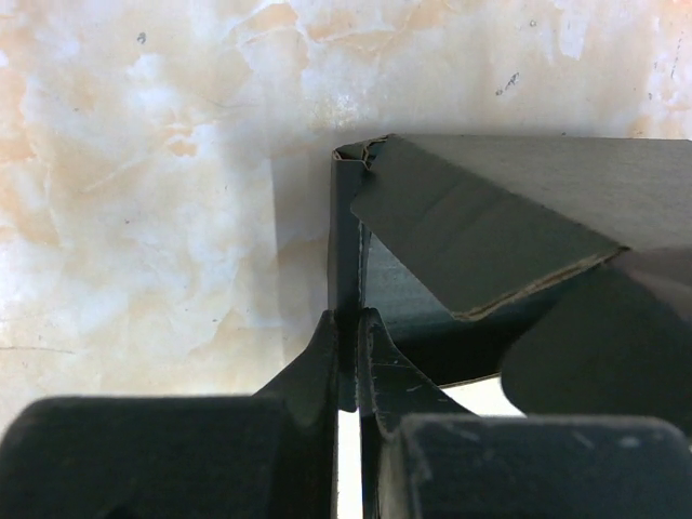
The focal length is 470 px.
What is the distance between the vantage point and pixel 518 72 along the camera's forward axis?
0.547ft

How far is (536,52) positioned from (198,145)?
124 millimetres

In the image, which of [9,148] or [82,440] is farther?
[9,148]

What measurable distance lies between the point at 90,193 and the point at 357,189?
7.5cm

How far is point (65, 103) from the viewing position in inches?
4.73

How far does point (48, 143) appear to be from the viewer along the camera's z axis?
0.121m

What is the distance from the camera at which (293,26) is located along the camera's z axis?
0.443 ft

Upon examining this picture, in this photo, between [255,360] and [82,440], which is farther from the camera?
[255,360]

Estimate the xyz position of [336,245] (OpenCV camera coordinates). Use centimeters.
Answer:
(-0.3, -0.4, 14.4)

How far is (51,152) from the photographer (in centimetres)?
12.2

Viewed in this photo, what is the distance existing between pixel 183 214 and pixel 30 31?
0.057 metres

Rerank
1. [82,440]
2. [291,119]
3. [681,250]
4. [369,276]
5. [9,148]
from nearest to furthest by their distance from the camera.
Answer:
[82,440]
[681,250]
[9,148]
[291,119]
[369,276]

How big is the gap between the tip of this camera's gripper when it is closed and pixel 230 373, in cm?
4.7

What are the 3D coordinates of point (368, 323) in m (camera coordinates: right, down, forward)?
(0.006, 0.018, 0.130)

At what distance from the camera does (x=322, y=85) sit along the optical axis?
143mm

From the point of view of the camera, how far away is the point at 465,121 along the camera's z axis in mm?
164

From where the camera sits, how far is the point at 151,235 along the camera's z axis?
0.450ft

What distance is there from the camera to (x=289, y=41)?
5.34 inches

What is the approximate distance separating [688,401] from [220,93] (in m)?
0.128

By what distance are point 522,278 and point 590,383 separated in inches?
0.82

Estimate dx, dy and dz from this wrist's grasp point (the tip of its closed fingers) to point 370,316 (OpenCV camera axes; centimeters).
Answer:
(0.5, -0.2, -0.9)

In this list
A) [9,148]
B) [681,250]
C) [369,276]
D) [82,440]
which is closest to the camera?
[82,440]

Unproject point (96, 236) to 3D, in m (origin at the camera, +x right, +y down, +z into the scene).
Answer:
(-0.070, -0.007, 0.132)

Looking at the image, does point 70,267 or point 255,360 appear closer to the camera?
point 70,267

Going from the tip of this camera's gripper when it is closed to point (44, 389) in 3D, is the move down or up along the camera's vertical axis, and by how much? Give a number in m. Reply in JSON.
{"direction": "down", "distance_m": 0.019}

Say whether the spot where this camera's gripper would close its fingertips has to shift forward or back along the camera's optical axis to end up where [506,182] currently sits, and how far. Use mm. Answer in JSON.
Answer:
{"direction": "back", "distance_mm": 41}

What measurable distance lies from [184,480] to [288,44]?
13.1 cm
